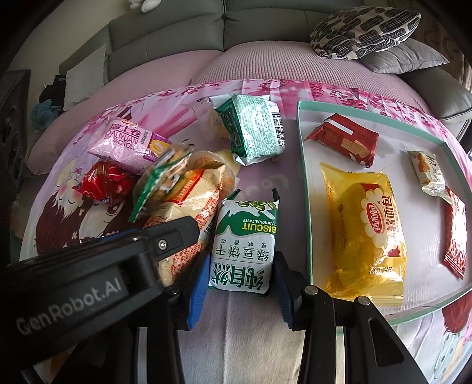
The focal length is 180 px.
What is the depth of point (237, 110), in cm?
13.0
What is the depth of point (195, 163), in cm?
13.3
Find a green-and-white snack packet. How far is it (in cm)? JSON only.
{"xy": [246, 226], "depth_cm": 11.7}
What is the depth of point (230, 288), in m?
0.11
